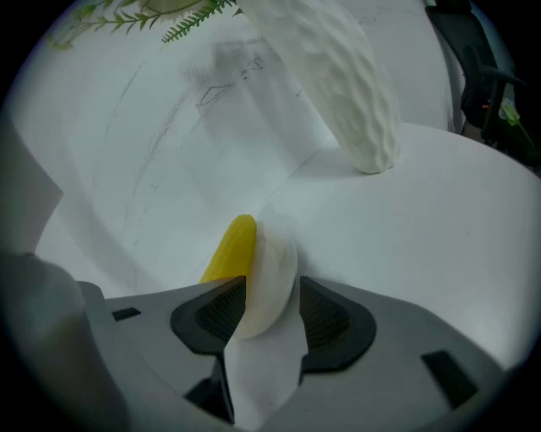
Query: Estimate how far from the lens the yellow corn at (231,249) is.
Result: 15.5cm
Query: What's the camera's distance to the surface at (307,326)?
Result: 7.6cm
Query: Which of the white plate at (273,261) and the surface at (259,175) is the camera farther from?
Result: the surface at (259,175)
